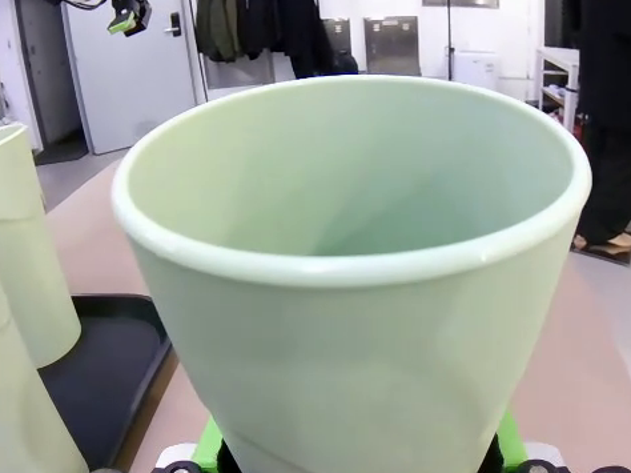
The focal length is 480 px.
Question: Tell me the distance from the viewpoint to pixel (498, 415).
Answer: about 0.09 meters

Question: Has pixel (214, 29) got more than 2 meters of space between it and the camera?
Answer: yes

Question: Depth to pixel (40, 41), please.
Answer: about 4.40 meters

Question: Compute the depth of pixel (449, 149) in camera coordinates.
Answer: about 0.11 meters

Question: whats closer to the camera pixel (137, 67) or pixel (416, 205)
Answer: pixel (416, 205)

